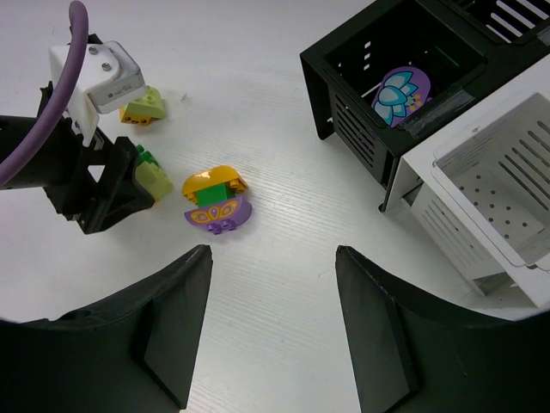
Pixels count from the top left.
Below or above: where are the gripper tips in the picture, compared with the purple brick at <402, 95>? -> Below
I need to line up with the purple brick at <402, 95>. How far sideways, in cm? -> Right: 10.4 cm
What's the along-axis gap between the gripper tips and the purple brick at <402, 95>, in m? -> 0.163 m
